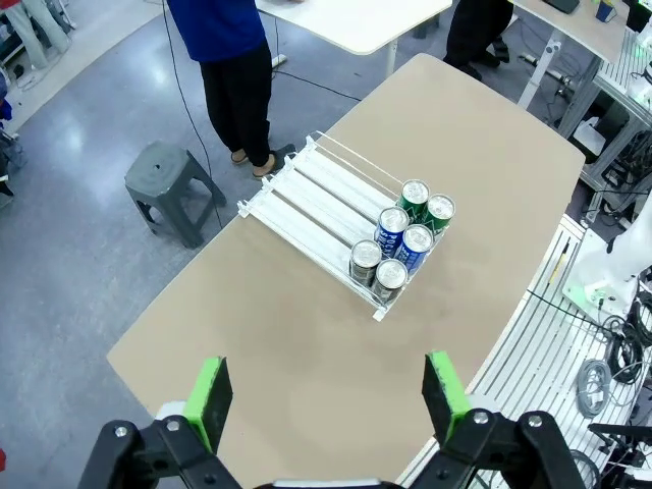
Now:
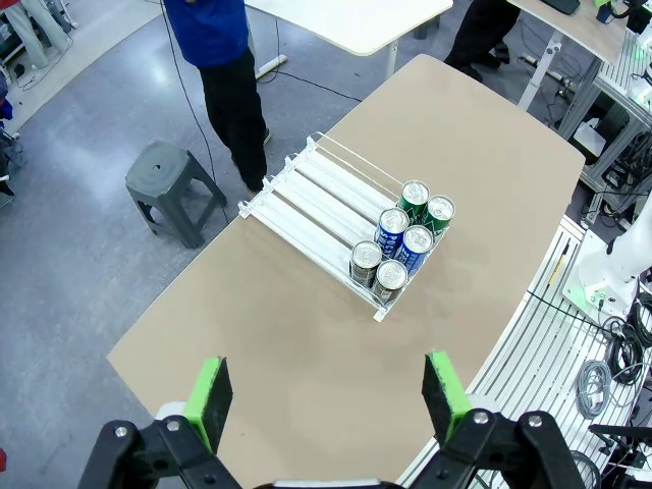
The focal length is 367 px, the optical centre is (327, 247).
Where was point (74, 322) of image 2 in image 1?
[74, 322]
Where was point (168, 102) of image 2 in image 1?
[168, 102]
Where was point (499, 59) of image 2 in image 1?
[499, 58]
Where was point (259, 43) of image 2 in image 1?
hidden
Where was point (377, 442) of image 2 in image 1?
[377, 442]
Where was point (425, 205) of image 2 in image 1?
[425, 204]
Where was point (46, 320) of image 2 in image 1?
[46, 320]
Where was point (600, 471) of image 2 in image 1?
[600, 470]
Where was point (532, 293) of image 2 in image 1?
[532, 292]
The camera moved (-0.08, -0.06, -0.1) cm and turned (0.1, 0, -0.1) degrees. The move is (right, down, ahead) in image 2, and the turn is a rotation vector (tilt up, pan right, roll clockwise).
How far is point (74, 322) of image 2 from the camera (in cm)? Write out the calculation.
Same point in image 1: (74, 322)
Lens distortion: too large to triangulate
Depth by eye ≈ 156.1 cm
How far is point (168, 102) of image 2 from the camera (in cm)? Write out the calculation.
Same point in image 1: (168, 102)
Lens distortion: too large to triangulate
Depth by eye ≈ 215.0 cm
